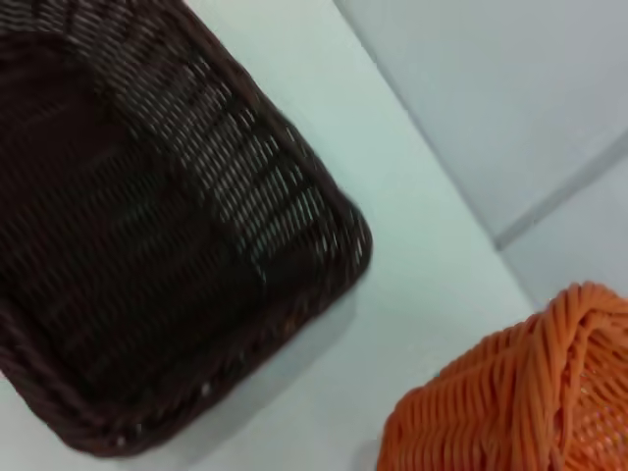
Give me the range from the camera to pixel (545,114).

45.2 centimetres

Give me the range from the camera to pixel (93,292).

34.0 centimetres

Give me the range from the camera to pixel (463,284).

46.8 centimetres

Give me the range from the camera to pixel (378,31).

53.2 centimetres

Give me the range from the camera to pixel (121,367).

32.7 centimetres

Give me the range from the camera to pixel (110,235).

35.9 centimetres

